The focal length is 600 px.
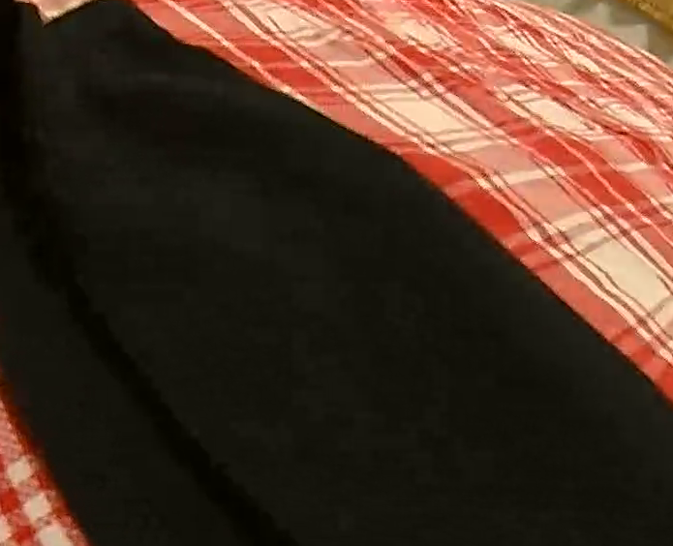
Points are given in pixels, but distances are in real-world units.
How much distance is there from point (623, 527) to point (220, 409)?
10.5 centimetres

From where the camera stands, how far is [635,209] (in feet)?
1.21

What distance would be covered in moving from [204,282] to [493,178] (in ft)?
0.69

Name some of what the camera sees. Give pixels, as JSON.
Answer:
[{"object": "pants", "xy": [340, 328]}]

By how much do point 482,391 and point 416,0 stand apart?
0.62m

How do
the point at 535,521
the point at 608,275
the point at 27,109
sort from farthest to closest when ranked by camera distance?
the point at 608,275, the point at 27,109, the point at 535,521

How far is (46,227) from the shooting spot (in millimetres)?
180

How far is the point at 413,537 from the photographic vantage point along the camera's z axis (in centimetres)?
12.1

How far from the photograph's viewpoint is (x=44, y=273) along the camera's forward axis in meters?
0.17

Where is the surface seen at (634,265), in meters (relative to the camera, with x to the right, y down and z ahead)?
(0.162, -0.012, 0.302)

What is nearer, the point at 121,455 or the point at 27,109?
the point at 121,455

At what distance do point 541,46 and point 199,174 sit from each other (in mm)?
648

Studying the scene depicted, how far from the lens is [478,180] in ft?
1.03

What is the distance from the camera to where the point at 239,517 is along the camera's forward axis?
123mm

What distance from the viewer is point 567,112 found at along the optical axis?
1.630 feet

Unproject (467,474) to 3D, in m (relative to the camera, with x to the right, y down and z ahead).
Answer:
(0.031, 0.048, 0.134)

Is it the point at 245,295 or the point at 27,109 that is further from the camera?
the point at 27,109

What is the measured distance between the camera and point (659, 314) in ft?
0.89
